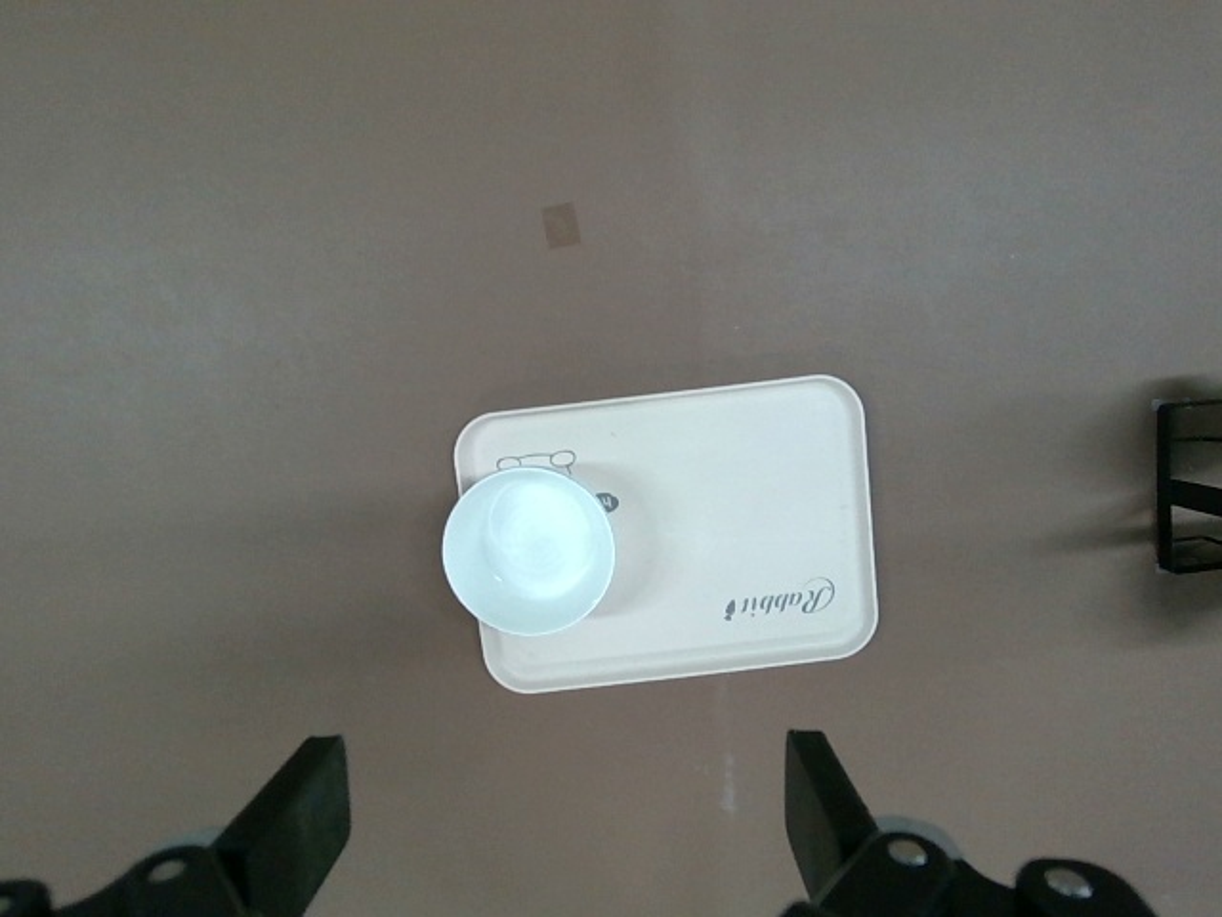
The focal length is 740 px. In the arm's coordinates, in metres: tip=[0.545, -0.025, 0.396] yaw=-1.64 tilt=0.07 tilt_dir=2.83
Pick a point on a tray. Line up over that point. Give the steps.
Tray: pixel (732, 488)
Where the gripper would land: (612, 466)
Gap right in the picture ≈ 0.090 m
Gap up in the picture ≈ -0.018 m
Picture right, in the arm's axes = (cos(yaw), sin(yaw)) = (cos(-1.64), sin(-1.64)) = (-0.069, -0.998)
Picture up, in the arm's axes = (-sin(yaw), cos(yaw)) = (0.998, -0.069)
Move = gap right × picture right + gap up × picture up = 0.090 × (-0.069, -0.998) + (-0.018) × (0.998, -0.069) = (-0.024, -0.089) m
New position = tip + move = (0.545, -0.025) + (-0.024, -0.089) = (0.521, -0.114) m
Length of the move = √((-0.024)² + (-0.089)²) = 0.092 m
Lined up before the move (within 0.02 m)? 0.092 ≥ 0.02, so no
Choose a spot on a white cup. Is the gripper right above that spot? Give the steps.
White cup: pixel (527, 545)
Where the gripper would land: (612, 466)
Gap right in the picture ≈ -0.063 m
Gap up in the picture ≈ -0.057 m
Picture right, in the arm's axes = (cos(yaw), sin(yaw)) = (cos(-1.64), sin(-1.64)) = (-0.069, -0.998)
Picture up, in the arm's axes = (-sin(yaw), cos(yaw)) = (0.998, -0.069)
Move = gap right × picture right + gap up × picture up = -0.063 × (-0.069, -0.998) + (-0.057) × (0.998, -0.069) = (-0.053, 0.067) m
New position = tip + move = (0.545, -0.025) + (-0.053, 0.067) = (0.492, 0.042) m
Length of the move = √((-0.053)² + 0.067²) = 0.085 m
Lined up (within 0.02 m)? 0.085 ≥ 0.02, so no
